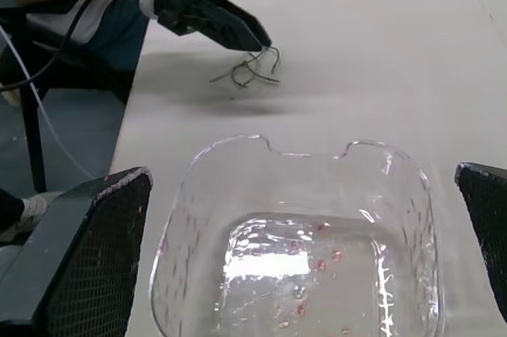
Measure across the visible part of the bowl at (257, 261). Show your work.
Physical size: about 17.4 cm
Edges: (156, 256), (437, 271)
Size in pixels = sqrt((437 - 156)^2 + (271 - 256)^2) = 281 px
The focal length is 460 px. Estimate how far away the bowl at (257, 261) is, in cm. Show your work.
Depth = focal length * physical size / size in pixels = 460 * 17.4 / 281 = 28.5 cm
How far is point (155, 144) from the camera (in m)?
0.416
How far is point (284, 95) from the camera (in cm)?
44.5
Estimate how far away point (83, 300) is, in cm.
6.5
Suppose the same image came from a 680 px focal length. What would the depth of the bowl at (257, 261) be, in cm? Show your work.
Depth = focal length * physical size / size in pixels = 680 * 17.4 / 281 = 42.1 cm
